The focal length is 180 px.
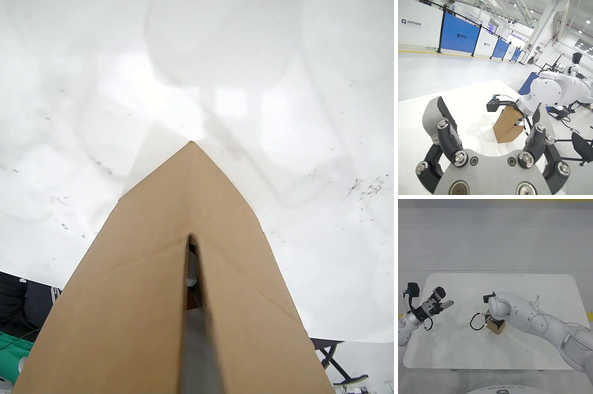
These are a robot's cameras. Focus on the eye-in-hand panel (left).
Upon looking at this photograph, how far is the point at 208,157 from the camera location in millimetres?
117

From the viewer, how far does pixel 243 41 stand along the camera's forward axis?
0.270 feet

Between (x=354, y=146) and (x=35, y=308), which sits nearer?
(x=354, y=146)

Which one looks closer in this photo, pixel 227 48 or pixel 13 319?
pixel 227 48

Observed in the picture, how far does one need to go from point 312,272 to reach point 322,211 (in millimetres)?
92

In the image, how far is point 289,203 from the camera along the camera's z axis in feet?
0.468

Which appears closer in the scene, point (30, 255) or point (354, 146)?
point (354, 146)

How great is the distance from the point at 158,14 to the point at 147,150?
0.070m

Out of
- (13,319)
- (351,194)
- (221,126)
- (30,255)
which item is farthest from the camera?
(13,319)

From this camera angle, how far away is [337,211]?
146 mm

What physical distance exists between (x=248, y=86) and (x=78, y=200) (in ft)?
0.502

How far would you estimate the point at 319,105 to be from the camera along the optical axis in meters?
0.099

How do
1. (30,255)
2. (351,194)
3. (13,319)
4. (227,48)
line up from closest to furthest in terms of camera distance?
(227,48)
(351,194)
(30,255)
(13,319)

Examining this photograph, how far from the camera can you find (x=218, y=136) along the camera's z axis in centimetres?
11.1

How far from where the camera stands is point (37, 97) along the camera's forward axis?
0.096 m

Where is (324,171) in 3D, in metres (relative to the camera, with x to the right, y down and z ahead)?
(0.085, -0.017, 0.124)

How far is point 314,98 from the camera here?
97mm

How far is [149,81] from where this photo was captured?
0.304 feet

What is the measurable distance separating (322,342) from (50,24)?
1.710m

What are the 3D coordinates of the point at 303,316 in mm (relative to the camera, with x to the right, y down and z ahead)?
(157, 179, 272)

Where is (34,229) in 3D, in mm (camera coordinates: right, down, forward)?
(-174, 35, 174)

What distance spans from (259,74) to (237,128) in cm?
2.9

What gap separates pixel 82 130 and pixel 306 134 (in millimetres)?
140
